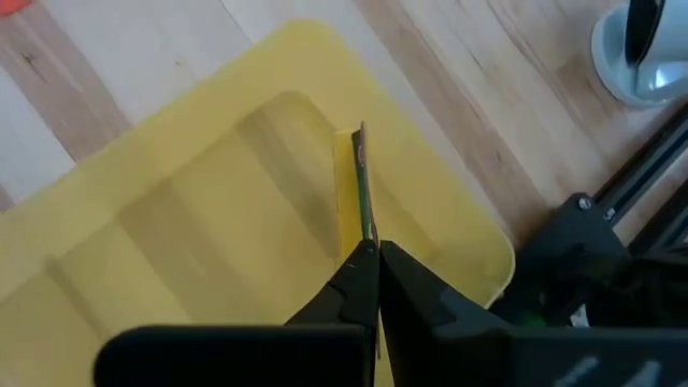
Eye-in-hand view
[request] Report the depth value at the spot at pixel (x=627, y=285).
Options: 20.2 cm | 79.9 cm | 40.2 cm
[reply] 20.2 cm
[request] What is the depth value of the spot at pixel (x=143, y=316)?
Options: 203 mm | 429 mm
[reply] 203 mm
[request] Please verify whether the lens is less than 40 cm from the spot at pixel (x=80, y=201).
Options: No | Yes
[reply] Yes
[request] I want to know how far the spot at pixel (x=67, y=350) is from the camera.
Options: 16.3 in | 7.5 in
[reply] 7.5 in
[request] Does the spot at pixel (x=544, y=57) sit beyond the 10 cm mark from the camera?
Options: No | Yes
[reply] Yes
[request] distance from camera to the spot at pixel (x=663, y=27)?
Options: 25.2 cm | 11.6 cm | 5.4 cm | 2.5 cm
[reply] 25.2 cm
